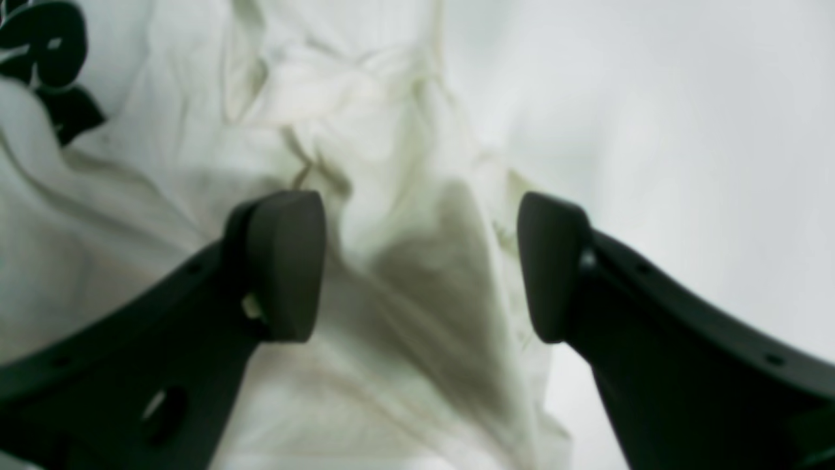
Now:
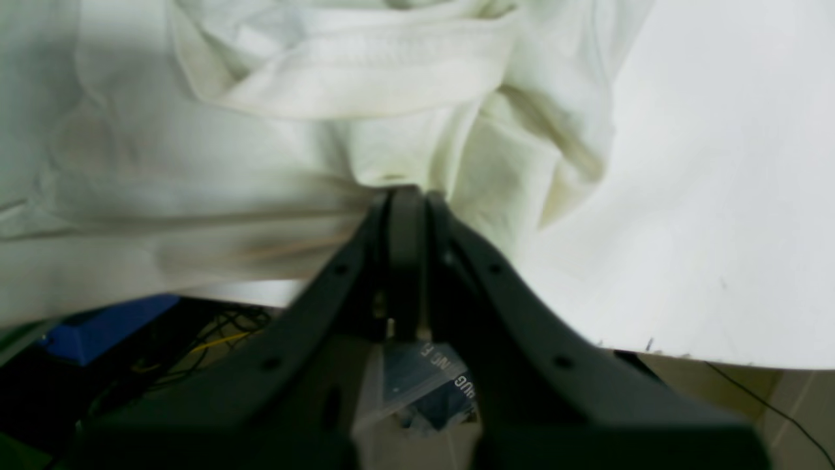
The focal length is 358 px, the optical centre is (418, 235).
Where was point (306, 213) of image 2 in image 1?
out of view
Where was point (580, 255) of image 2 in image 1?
out of view
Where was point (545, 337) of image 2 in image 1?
on the gripper
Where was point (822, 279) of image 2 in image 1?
out of view
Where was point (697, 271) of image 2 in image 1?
out of view
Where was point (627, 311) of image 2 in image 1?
out of view
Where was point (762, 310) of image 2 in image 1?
out of view
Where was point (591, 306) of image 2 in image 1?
out of view
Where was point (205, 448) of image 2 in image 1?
on the gripper
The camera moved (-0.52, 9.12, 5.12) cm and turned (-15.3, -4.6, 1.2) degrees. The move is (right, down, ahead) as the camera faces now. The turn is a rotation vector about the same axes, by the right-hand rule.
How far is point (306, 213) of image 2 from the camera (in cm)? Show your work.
In image 1: out of view, so can't triangulate
Depth ≈ 13.8 cm
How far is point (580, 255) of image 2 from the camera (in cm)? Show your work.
In image 1: out of view, so can't triangulate
Depth ≈ 16.6 cm
